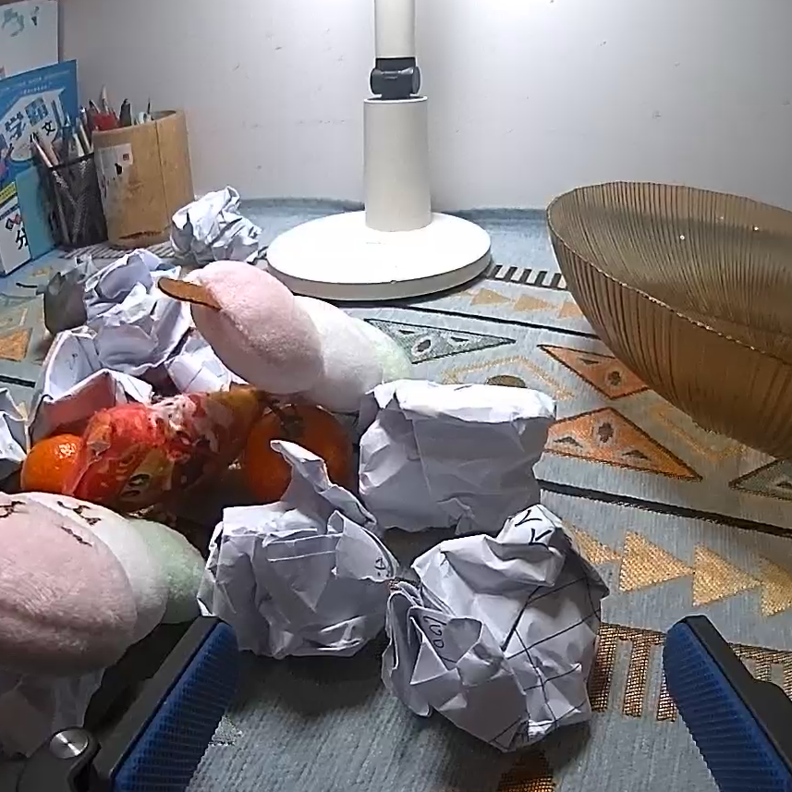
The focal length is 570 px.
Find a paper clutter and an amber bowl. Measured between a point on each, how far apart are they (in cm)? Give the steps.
Paper clutter: at (494, 634), depth ≈ 13.0 cm
Amber bowl: at (787, 334), depth ≈ 31.3 cm
Gap across the image ≈ 24.2 cm
Depth gap = 31.3 - 13.0 = 18.3 cm
Total distance = √(gap across the image² + depth gap²) = √(24.2² + 18.3²) = 30.3 cm
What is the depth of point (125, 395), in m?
0.19
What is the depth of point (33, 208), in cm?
44.1
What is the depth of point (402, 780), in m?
0.13
